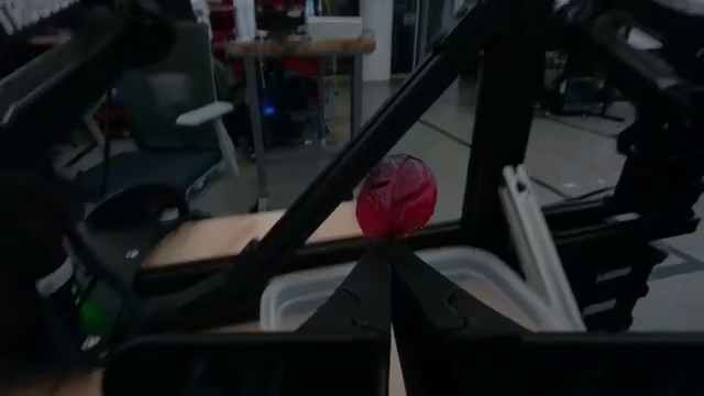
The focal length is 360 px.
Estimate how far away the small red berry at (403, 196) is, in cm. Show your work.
Real size: about 2.4 cm
Edge pixels: (358, 196), (437, 196)
Apparent size = 437 - 358 = 79 px
Depth = focal length * real size / apparent size = 360 * 2.4 / 79 = 10.9 cm
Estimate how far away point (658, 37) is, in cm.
37.1
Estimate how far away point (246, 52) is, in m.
1.708
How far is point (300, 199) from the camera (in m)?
0.265
